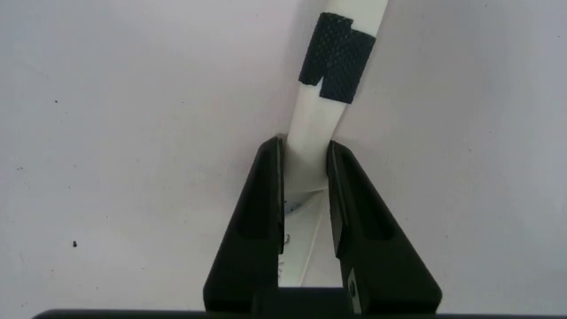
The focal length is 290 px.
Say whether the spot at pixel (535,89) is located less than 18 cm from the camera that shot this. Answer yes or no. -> Yes.
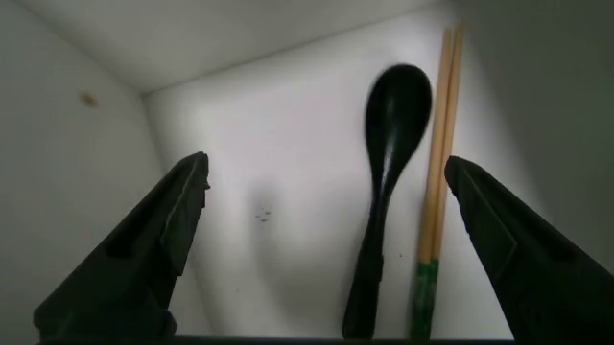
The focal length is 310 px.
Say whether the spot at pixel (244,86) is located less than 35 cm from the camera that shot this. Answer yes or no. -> Yes.
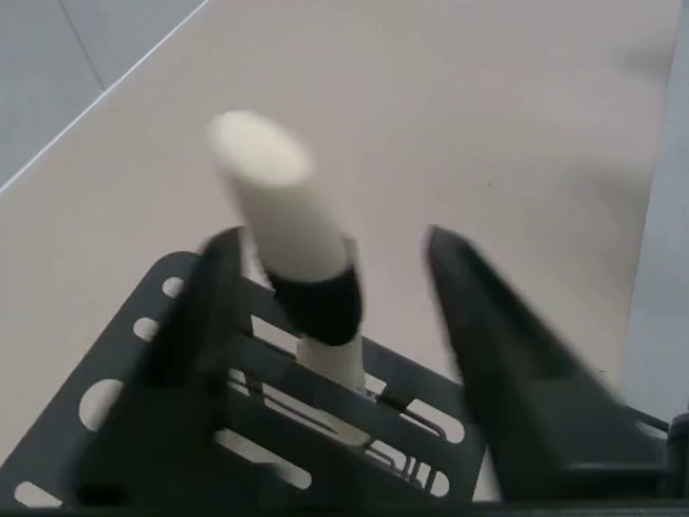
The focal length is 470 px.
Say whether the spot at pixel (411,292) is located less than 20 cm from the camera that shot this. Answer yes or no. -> No.
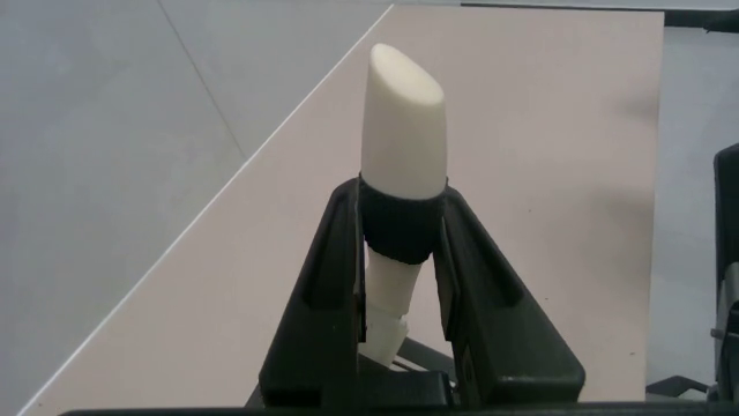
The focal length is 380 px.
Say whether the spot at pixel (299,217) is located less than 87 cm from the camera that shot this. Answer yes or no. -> Yes.
